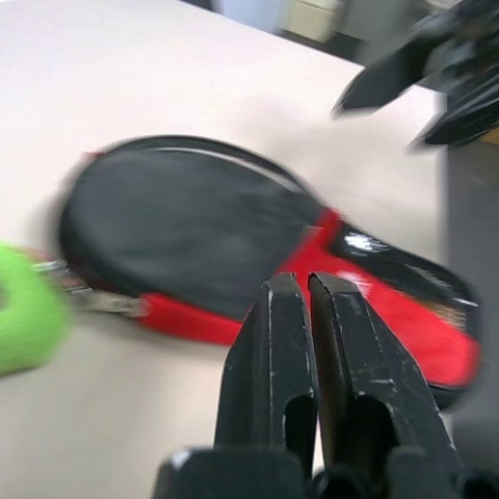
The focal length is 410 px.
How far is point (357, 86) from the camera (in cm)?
26.6
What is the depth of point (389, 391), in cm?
6.3
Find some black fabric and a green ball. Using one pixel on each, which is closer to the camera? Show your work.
Black fabric: pixel (166, 217), depth ≈ 26.6 cm
Green ball: pixel (14, 333), depth ≈ 17.9 cm
Comparison: 17.9 < 26.6
Answer: green ball
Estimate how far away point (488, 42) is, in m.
0.204
